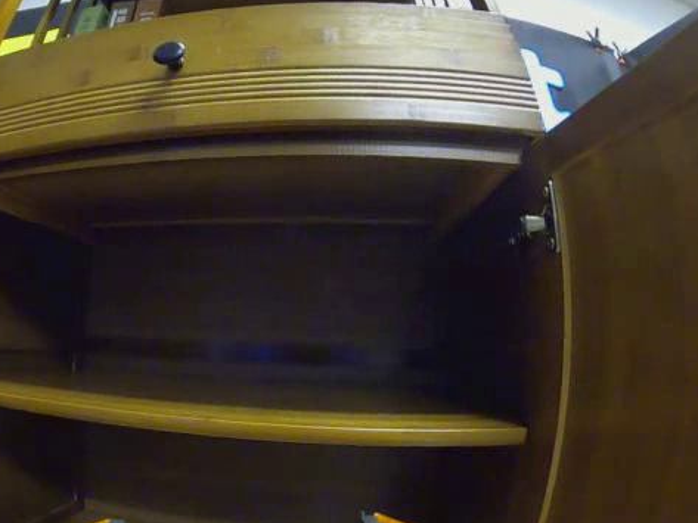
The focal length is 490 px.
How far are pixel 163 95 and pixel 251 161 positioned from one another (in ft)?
0.317

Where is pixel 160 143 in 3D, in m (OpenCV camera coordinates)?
(-0.144, -0.110, 0.344)

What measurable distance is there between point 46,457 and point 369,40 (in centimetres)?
69.2

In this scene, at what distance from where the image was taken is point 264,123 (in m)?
0.333

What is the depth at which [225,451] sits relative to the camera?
0.616 meters

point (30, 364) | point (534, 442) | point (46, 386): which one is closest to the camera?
point (534, 442)

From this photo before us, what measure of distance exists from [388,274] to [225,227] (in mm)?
250

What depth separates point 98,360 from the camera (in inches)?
24.26

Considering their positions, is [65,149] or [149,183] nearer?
[65,149]

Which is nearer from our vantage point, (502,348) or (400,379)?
(502,348)

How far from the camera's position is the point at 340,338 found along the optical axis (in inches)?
25.38

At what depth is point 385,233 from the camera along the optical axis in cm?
68.7

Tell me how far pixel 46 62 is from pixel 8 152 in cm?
11.7

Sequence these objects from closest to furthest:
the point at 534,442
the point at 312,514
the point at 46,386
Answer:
the point at 534,442 < the point at 46,386 < the point at 312,514

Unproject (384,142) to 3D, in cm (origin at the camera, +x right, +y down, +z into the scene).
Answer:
(2.9, -10.1, 34.5)

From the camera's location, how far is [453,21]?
363mm

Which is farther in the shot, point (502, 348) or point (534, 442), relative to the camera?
point (502, 348)

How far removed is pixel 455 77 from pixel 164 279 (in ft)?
1.680

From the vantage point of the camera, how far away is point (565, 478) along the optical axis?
252mm

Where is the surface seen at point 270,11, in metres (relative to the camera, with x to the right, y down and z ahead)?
(-0.054, -0.258, 0.368)

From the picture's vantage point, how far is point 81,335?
0.624 meters

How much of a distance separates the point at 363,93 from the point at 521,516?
14.57 inches

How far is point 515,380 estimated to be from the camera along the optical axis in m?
0.350
